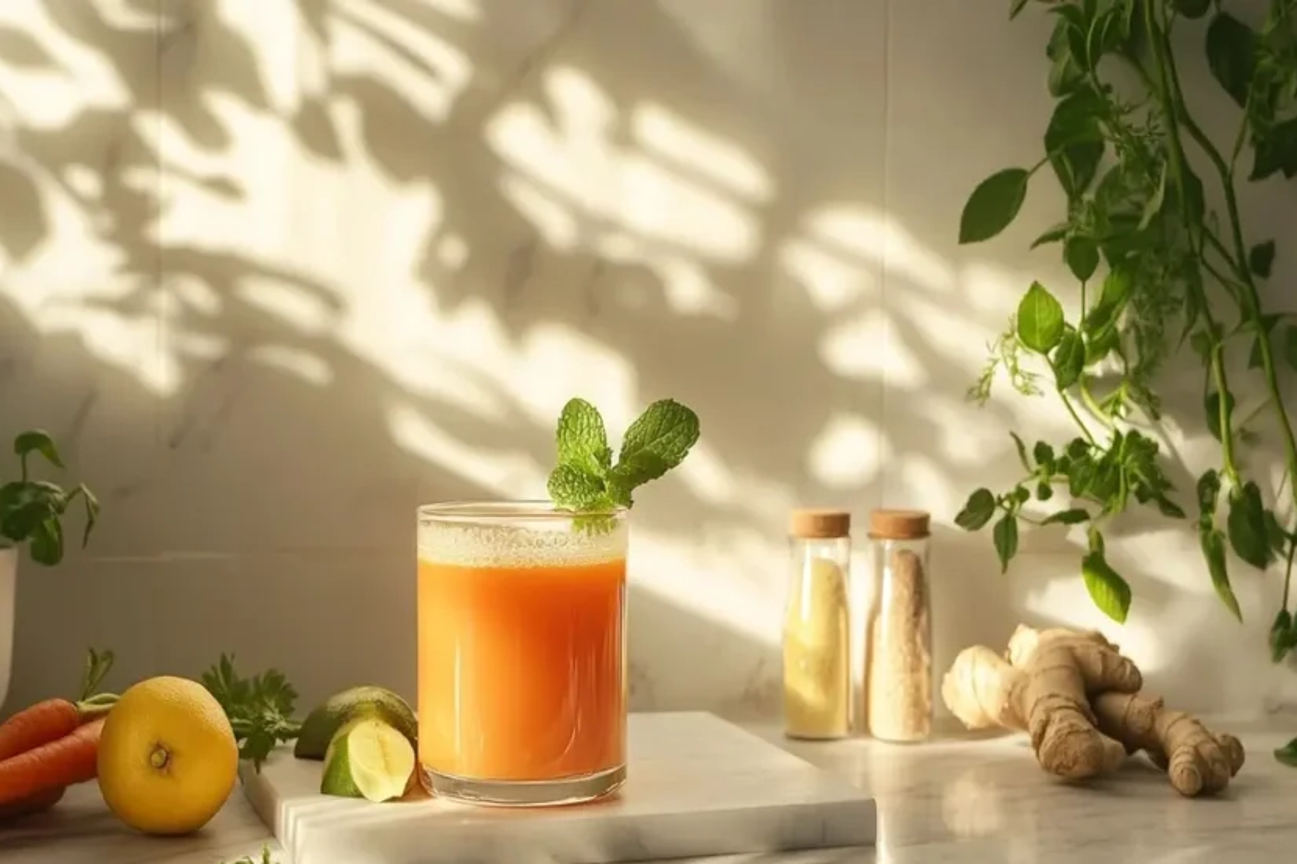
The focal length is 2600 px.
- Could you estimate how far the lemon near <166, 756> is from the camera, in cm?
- 95.3 cm.
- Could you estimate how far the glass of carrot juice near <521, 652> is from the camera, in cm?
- 95.2 cm.
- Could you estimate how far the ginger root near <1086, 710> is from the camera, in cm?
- 109.5 cm.
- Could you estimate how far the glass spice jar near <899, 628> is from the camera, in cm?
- 114.8 cm.
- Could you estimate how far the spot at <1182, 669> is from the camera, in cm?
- 121.1 cm.
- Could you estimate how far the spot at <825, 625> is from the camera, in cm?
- 114.6 cm.
